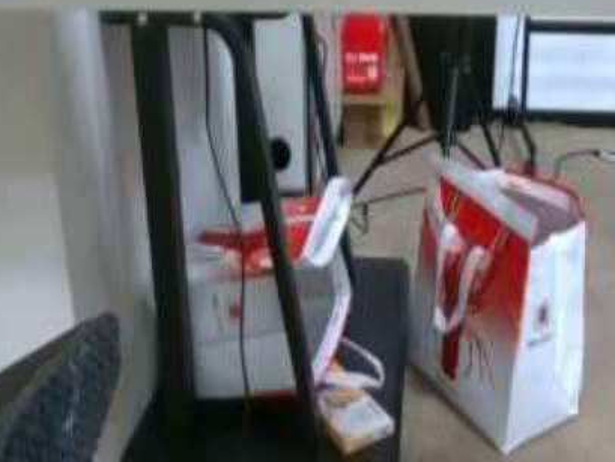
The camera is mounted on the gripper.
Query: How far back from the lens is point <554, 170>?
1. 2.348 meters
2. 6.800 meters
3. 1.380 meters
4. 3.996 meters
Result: 1. 2.348 meters
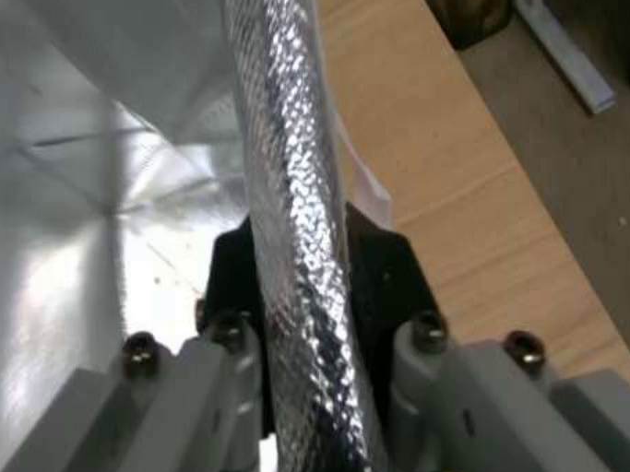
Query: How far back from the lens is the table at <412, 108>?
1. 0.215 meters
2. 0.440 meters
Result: 2. 0.440 meters
